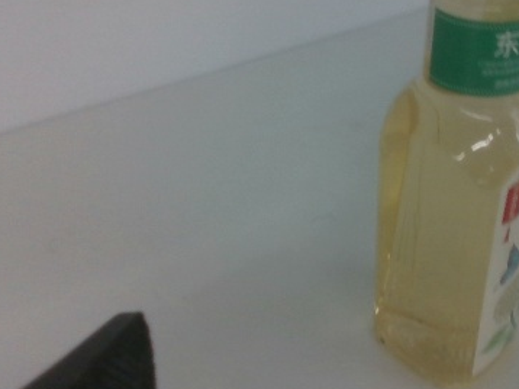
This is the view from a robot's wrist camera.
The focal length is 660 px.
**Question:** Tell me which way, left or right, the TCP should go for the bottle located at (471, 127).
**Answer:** Right

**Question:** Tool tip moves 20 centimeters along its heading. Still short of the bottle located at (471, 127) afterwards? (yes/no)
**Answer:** No

